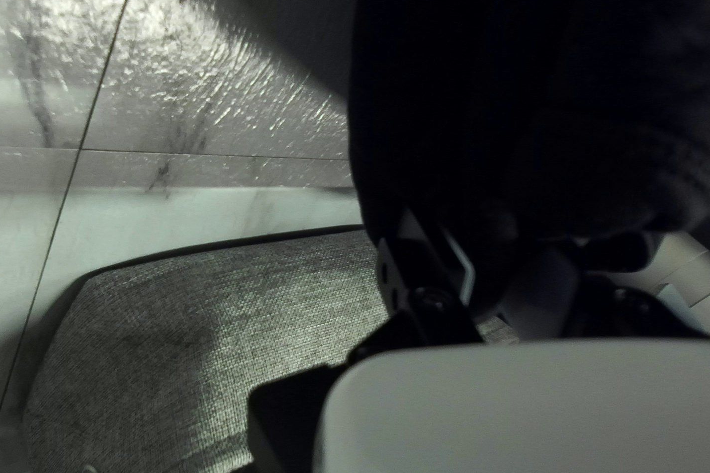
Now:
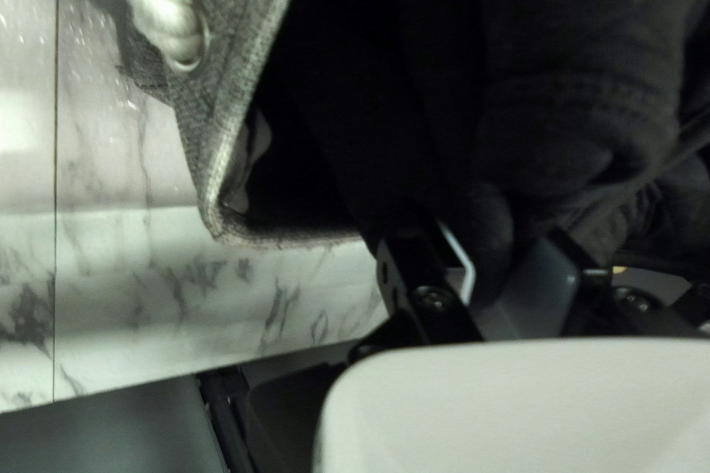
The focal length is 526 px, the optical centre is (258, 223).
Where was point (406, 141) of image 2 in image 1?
moved
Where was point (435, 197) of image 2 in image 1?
moved
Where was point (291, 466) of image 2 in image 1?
on the gripper
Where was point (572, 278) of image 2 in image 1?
on the gripper
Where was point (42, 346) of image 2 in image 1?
out of view
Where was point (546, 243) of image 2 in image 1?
on the gripper
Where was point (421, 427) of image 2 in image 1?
on the gripper
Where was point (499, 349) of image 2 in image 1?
on the gripper
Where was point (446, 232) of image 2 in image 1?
on the gripper
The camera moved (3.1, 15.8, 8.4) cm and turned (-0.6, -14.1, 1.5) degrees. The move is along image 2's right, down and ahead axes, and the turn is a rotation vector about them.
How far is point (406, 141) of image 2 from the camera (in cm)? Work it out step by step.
Match in image 1: it moved, so can't triangulate
Estimated depth ≈ 14.2 cm
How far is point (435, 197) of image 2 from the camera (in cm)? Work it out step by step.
Match in image 1: it moved, so can't triangulate
Estimated depth ≈ 14.1 cm
